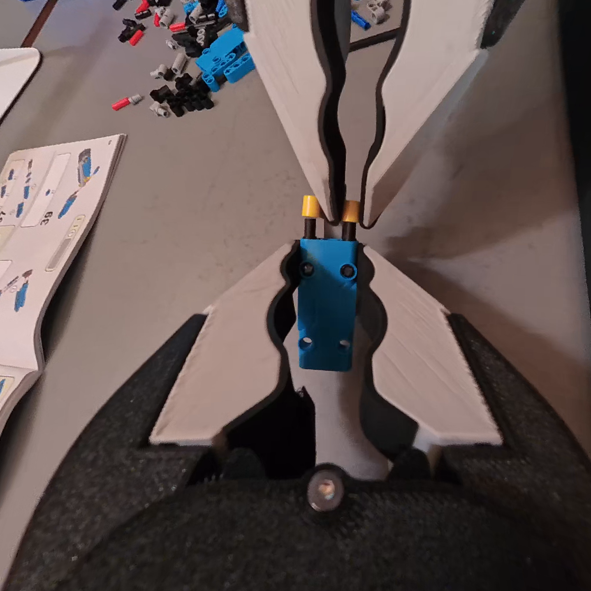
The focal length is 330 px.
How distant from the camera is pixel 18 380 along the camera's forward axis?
222 millimetres

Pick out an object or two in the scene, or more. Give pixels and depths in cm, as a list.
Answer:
- open booklet (21, 249): 26.4 cm
- blue block (327, 308): 13.4 cm
- grey table (200, 206): 22.7 cm

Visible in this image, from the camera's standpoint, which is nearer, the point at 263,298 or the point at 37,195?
the point at 263,298

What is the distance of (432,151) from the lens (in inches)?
6.99

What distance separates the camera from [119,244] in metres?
0.24

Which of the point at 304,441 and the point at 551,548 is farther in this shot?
the point at 304,441

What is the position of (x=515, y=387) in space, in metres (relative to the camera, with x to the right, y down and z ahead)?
(0.049, 0.020, 0.069)

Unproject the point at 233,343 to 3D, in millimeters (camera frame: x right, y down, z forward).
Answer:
(-15, 12, 87)

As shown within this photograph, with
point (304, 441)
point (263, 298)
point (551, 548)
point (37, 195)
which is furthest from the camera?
point (37, 195)

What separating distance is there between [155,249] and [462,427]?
21.5cm

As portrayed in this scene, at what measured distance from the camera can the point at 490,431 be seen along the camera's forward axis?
62 millimetres

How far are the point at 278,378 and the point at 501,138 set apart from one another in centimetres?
18.0

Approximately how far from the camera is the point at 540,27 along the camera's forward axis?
174 mm

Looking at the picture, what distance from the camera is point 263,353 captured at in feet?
0.27

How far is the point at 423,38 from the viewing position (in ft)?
0.24

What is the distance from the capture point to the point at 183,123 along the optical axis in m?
0.26

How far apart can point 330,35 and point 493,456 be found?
10.8cm
